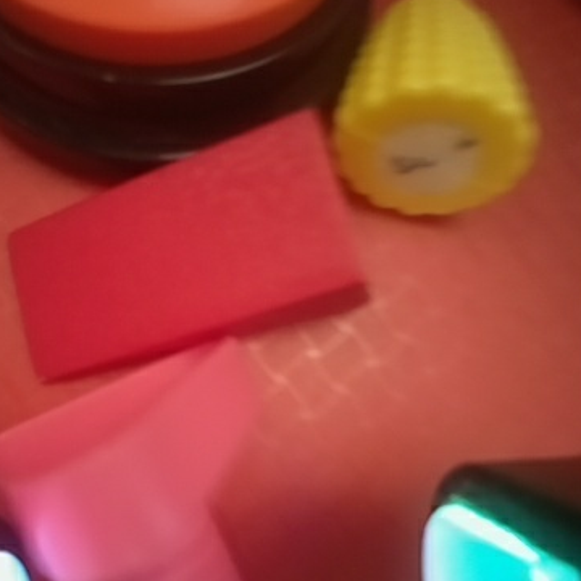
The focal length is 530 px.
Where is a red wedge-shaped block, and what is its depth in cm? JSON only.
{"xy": [181, 262], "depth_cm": 8.8}
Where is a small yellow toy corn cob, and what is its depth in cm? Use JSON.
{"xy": [439, 107], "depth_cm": 8.1}
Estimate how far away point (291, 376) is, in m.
0.100
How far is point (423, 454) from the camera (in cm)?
10.1
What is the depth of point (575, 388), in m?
0.106
